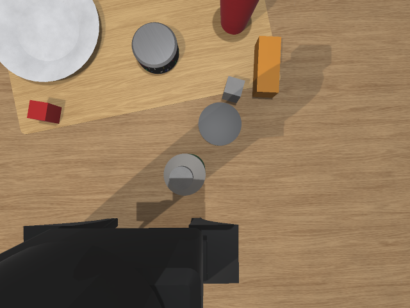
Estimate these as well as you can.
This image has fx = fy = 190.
Can you tell if the cube at (44, 112) is more than 10 centimetres away from the camera? Return a boolean. Answer: true
Determine whether the plate at (46, 36) or the cup at (236, 14) is closer to the camera. Answer: cup
Can you measure the cup at (236, 14) to the coaster at (219, 124) in cm? A rough figure will do. Digits only. Answer: 19
